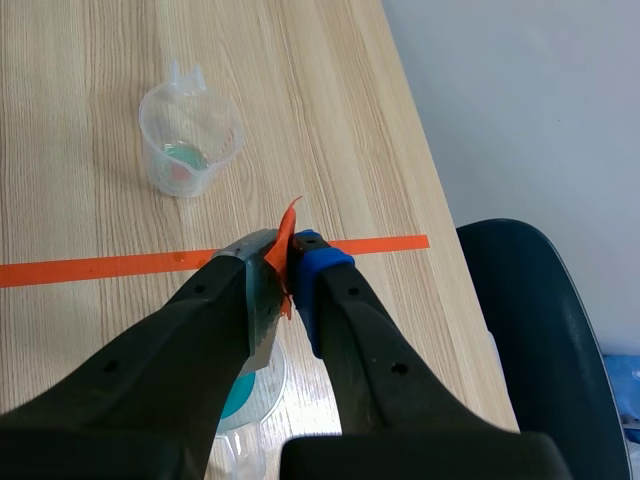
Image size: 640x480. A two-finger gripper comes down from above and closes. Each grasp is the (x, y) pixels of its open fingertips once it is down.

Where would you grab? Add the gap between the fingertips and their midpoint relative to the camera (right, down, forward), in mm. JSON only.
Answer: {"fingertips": [[110, 135], [177, 129]], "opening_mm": 61, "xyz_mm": [-171, -100, 368]}

